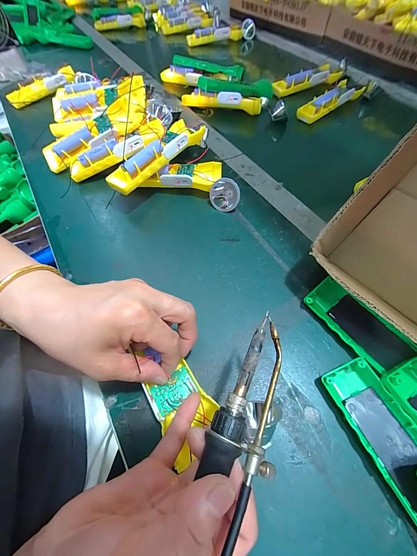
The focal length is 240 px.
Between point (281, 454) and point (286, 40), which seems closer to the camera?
point (281, 454)

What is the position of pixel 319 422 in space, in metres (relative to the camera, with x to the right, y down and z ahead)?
(0.100, 0.130, 0.214)

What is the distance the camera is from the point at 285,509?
18.5 cm

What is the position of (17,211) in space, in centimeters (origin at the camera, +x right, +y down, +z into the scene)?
(-40.1, -13.9, 49.9)

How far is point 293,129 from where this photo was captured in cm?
49.6

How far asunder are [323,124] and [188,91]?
0.982 ft

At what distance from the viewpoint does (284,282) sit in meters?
0.29

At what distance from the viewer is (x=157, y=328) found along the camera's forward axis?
0.17m

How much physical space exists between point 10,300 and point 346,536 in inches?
11.90

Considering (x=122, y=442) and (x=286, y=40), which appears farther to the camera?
(x=286, y=40)

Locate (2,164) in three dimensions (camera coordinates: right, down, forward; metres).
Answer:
(-0.506, -0.280, 0.586)

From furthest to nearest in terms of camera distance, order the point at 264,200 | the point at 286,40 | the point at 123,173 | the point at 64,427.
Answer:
the point at 286,40
the point at 264,200
the point at 123,173
the point at 64,427

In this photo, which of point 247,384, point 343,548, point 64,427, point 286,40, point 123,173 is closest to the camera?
point 247,384

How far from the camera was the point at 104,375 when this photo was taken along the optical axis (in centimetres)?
17.4

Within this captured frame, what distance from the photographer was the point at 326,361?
0.24 m

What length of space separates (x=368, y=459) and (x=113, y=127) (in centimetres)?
50.6

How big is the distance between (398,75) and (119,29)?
836 mm

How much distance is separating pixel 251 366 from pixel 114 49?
95.7 cm

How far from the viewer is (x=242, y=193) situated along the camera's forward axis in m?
0.37

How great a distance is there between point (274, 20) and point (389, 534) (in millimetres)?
1193

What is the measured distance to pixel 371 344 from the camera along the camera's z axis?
0.24 metres

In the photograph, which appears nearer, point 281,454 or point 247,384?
point 247,384

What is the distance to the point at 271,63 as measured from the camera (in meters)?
0.81
